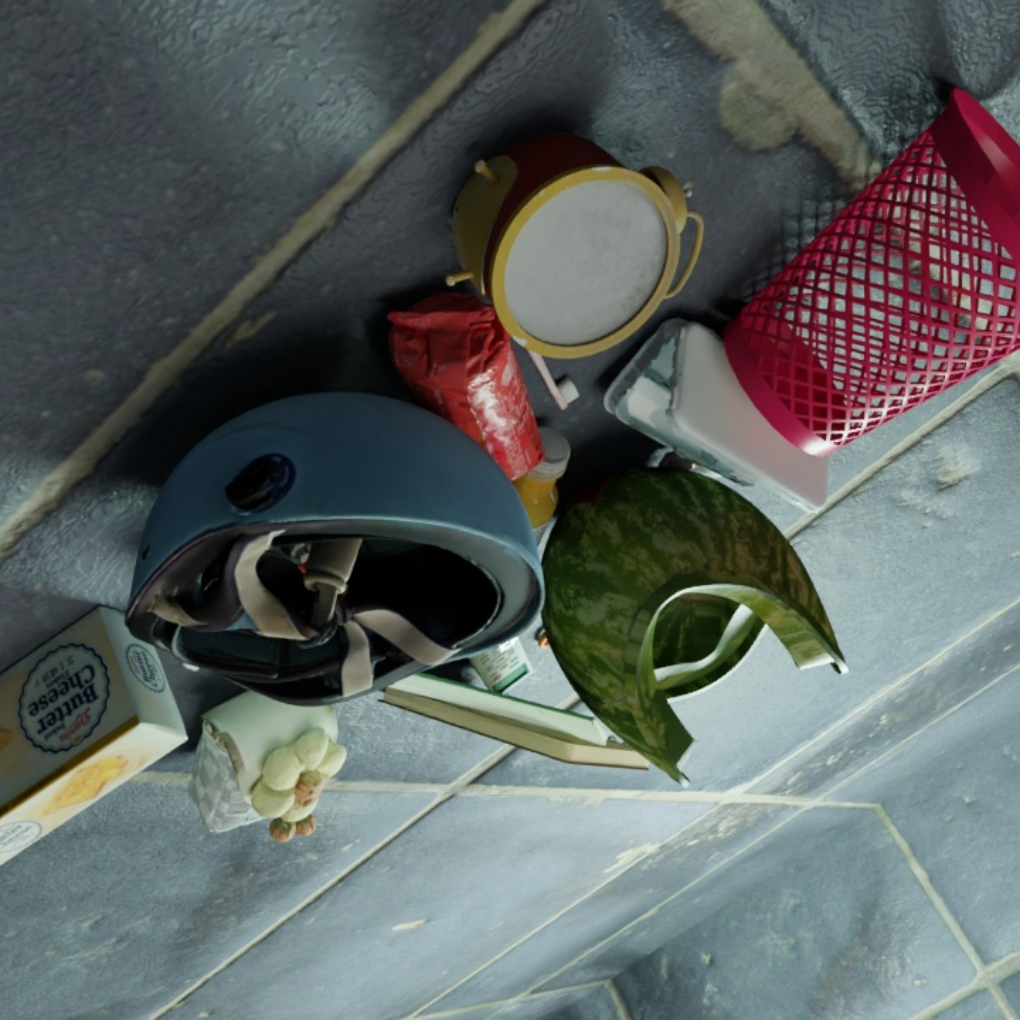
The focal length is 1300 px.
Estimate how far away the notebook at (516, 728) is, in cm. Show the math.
Edge pixels: (383, 692), (646, 759)
True span ≈ 26.1 cm
Span in the image = √((646 - 383)² + (759 - 692)²) = 271 px
Depth = focal length × true span / span in the image = 1300 × 26.1 / 271 = 125.2 cm
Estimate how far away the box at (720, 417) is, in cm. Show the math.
Edge pixels: (615, 377), (826, 494)
True span ≈ 18.5 cm
Span in the image = √((826 - 615)² + (494 - 377)²) = 241 px
Depth = focal length × true span / span in the image = 1300 × 18.5 / 241 = 99.8 cm
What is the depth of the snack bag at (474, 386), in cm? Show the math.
Edge pixels: (422, 300), (525, 475)
True span ≈ 13.4 cm
Span in the image = √((525 - 422)² + (475 - 300)²) = 203 px
Depth = focal length × true span / span in the image = 1300 × 13.4 / 203 = 85.8 cm
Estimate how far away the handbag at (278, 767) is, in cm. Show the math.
Edge pixels: (194, 761), (346, 761)
True span ≈ 13.3 cm
Span in the image = 346 - 194 = 152 px
Depth = focal length × true span / span in the image = 1300 × 13.3 / 152 = 113.8 cm
